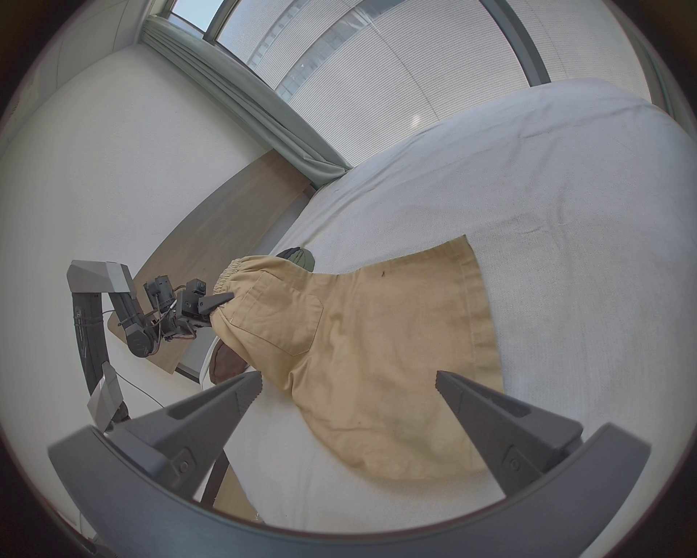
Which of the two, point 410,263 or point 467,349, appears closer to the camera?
point 467,349

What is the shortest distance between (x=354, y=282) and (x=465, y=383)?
25.5cm

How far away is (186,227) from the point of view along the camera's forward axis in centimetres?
76.2

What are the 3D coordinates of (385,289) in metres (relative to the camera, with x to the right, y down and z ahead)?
(0.054, 0.014, 0.261)

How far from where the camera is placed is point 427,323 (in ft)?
0.653

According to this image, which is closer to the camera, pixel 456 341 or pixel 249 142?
pixel 456 341

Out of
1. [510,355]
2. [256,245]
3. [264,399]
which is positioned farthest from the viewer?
[256,245]

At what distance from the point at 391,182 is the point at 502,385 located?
1.892 feet

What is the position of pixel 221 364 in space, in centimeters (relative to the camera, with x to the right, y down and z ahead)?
(-35.9, 24.3, 45.4)

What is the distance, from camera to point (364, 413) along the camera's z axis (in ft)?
0.591

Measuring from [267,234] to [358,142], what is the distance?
2.824 ft

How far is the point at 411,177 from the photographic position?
46.8cm

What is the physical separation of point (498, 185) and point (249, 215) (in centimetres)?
114.7

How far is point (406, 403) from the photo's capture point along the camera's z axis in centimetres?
16.1

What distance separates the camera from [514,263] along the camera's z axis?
0.538ft

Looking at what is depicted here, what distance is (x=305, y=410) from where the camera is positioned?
224 millimetres

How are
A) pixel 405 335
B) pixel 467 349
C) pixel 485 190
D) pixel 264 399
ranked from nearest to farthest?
pixel 467 349
pixel 405 335
pixel 485 190
pixel 264 399

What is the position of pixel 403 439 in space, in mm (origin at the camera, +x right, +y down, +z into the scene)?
(53, 148, 138)

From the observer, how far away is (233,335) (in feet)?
0.827

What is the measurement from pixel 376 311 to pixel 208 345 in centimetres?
94.7

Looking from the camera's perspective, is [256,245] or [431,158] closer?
[431,158]

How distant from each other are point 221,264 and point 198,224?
0.247 m

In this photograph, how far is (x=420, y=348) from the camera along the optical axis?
0.618ft
